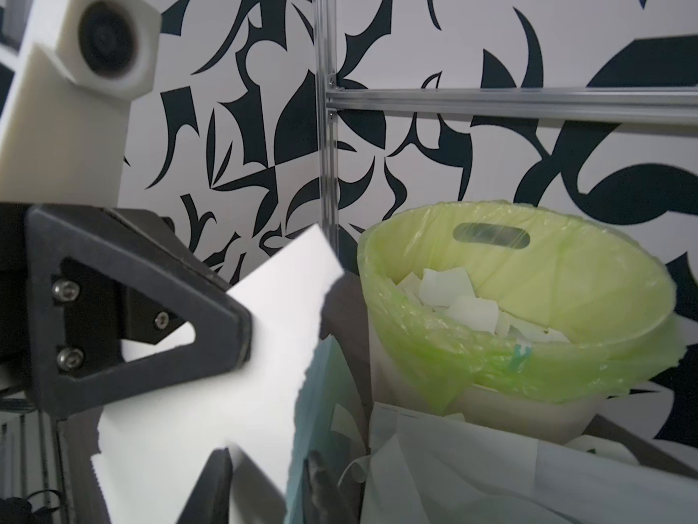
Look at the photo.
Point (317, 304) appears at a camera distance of 8 cm.
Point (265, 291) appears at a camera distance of 8 cm.
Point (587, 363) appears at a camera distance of 28 cm.
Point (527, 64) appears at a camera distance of 52 cm.
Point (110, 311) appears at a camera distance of 10 cm.
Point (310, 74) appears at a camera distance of 73 cm.
